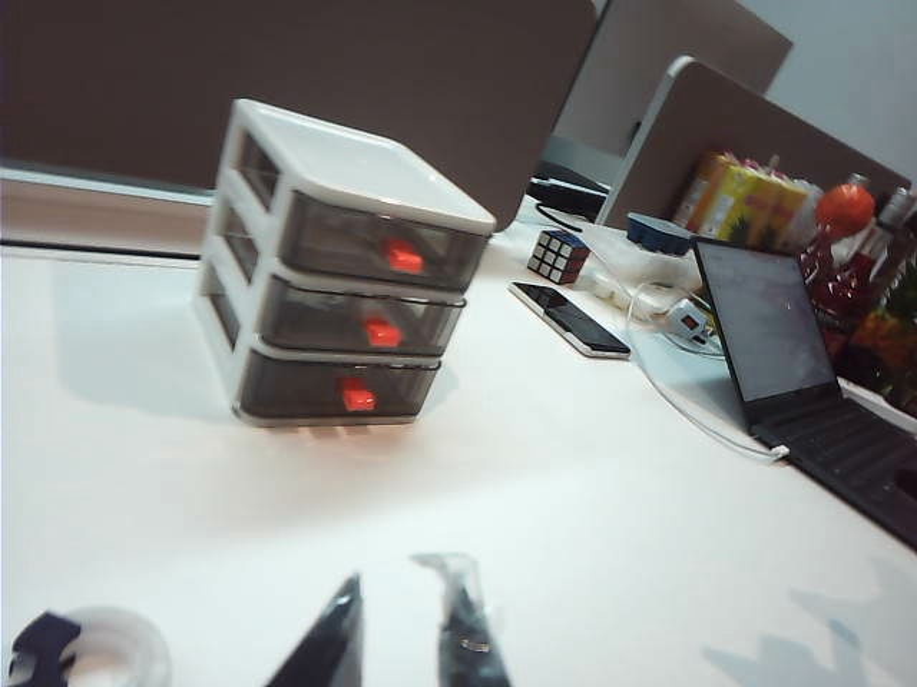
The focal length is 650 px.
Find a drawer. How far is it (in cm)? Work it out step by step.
Position in the image: (346, 266)
Opposite edges: (375, 277), (389, 216)
Size in the image = √((389 − 375)² + (277 − 216)²) = 63 px
Actual size ≈ 3.9 cm
Distance = focal length × actual size ÷ size in the image = 650 × 3.9 ÷ 63 = 40.2 cm
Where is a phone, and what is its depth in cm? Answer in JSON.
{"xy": [572, 319], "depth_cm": 78.6}
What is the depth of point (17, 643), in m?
0.233
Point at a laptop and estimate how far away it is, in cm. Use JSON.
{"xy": [781, 337], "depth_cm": 80.5}
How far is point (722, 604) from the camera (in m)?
0.422
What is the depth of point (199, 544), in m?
0.317
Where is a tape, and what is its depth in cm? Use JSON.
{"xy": [86, 651], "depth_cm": 24.8}
